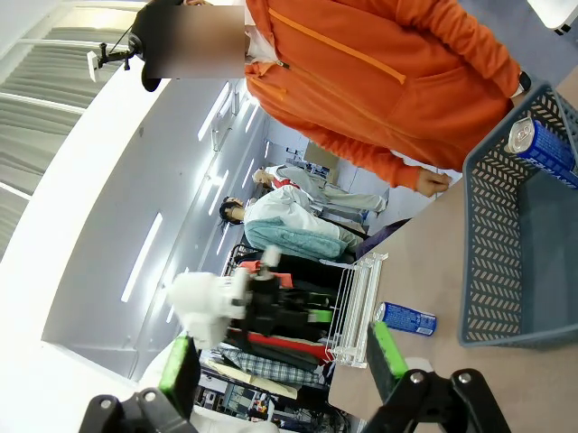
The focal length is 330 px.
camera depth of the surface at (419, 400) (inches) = 3.4
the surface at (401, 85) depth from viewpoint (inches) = 22.0
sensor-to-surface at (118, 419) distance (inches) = 3.1
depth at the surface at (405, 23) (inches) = 19.2
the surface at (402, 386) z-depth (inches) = 3.7
